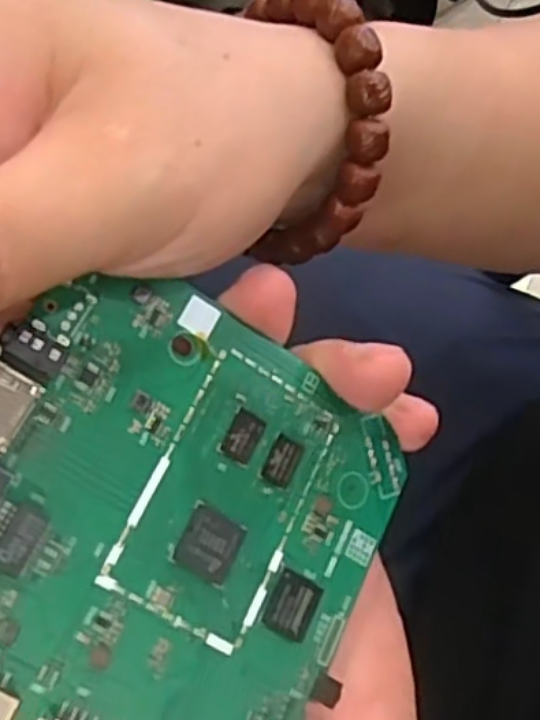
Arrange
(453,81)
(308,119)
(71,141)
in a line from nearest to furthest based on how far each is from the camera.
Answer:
(71,141), (308,119), (453,81)

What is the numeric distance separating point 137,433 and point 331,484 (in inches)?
1.97

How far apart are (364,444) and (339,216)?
0.058m

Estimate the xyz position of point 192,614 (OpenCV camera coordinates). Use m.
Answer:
(-0.017, 0.052, 0.178)

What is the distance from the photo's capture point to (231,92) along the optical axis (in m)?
0.159

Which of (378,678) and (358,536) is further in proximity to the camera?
(378,678)

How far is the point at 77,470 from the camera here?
0.169 m

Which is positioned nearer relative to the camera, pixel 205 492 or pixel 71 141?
pixel 71 141

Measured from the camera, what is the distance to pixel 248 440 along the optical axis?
18.5 centimetres

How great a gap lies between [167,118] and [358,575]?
0.115m

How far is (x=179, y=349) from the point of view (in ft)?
0.593

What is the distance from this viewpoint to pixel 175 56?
15.3 cm

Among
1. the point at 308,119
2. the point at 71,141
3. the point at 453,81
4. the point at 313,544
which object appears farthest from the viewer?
the point at 453,81

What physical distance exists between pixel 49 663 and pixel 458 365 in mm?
404

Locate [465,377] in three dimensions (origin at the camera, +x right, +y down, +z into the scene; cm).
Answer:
(12.8, 0.8, 52.6)

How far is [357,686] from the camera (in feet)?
0.740

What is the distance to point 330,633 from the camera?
19.1 cm

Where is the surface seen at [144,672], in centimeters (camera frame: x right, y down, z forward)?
(-2.6, 6.2, 17.2)

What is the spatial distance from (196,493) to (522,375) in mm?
390

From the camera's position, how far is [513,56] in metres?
0.252

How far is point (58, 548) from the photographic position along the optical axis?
167 mm

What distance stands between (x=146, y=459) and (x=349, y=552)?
55 mm

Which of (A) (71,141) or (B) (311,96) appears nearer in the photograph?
(A) (71,141)
